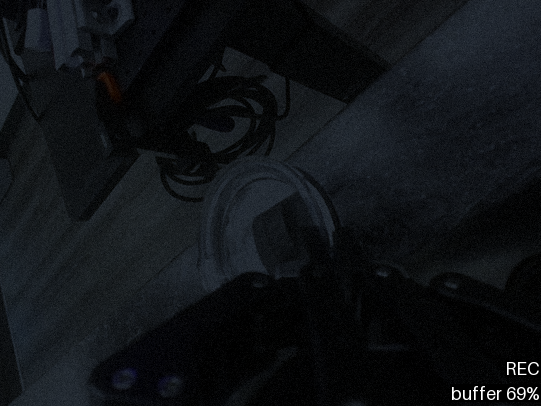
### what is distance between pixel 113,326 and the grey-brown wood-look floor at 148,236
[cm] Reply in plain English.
Roughly 133.4 cm in a straight line.

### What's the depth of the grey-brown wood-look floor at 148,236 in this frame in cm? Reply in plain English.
167.1 cm, roughly.

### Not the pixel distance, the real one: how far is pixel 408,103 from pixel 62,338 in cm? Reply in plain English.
About 233.1 cm, straight-line.

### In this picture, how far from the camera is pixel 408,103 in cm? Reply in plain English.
The depth is 20.9 cm.

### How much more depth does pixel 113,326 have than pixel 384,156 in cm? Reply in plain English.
About 16.7 cm.

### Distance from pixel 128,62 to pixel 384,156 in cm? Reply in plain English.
Close to 29.4 cm.

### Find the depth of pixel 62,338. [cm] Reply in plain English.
That's 209.6 cm.

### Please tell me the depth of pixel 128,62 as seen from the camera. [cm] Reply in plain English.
Pixel 128,62 sits about 40.2 cm away.

